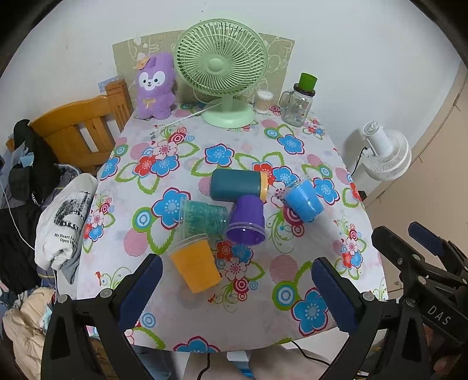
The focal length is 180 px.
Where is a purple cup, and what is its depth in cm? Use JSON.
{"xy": [247, 224], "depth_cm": 27.4}
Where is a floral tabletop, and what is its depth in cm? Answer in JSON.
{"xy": [205, 316], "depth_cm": 26.1}
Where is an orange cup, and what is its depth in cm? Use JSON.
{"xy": [195, 263], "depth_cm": 25.3}
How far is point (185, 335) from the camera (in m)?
0.238
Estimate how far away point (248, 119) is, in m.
0.527
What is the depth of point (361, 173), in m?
1.077
